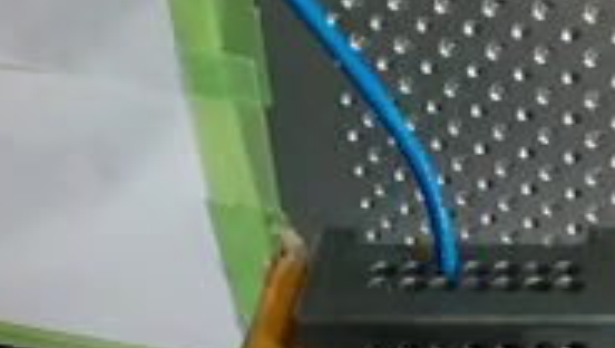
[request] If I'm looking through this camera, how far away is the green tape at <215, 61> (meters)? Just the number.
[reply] 0.463
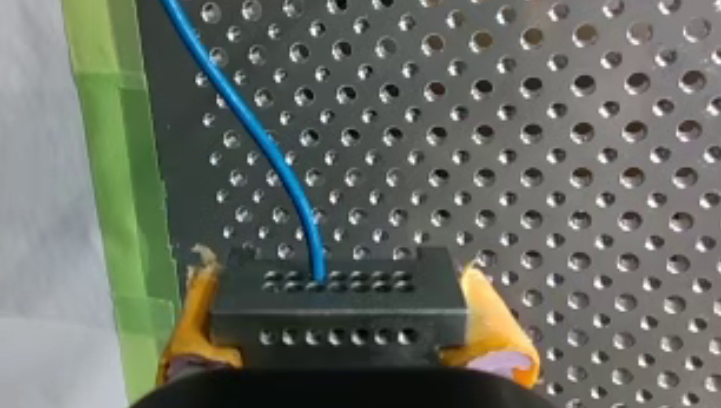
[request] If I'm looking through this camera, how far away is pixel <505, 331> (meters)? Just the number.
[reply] 0.117
